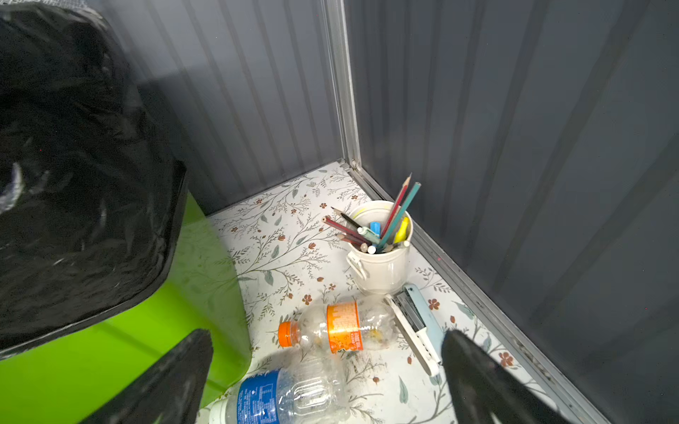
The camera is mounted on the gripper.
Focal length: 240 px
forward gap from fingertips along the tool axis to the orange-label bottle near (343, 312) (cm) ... 15.8
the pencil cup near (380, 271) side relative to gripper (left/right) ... right
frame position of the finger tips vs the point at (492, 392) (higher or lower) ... higher
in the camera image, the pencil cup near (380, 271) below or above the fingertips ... above
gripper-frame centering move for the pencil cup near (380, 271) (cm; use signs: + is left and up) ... -7.5, -13.1
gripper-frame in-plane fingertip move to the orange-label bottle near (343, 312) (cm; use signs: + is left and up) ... -2.3, -17.0
